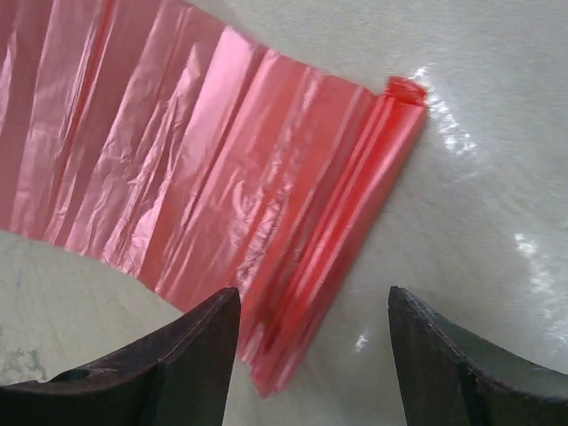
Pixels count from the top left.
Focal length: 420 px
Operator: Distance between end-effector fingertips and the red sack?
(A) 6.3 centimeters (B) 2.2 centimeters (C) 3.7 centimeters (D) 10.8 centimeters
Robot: D
